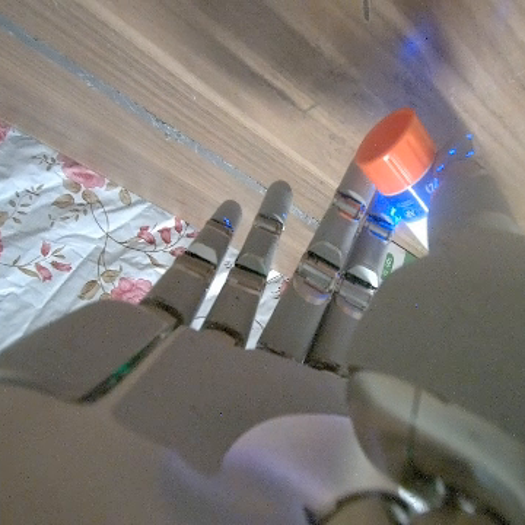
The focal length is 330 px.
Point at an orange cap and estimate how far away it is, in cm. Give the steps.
Location: (395, 155)
Opposite edges: (376, 126), (418, 178)
Size in pixels = sqrt((418 - 376)^2 + (178 - 126)^2) = 67 px
Physical size: about 2.5 cm
Distance from the camera = focal length * physical size / size in pixels = 330 * 2.5 / 67 = 12.3 cm
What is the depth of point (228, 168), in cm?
28.8
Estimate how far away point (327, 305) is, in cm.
12.2
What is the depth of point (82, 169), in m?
0.456
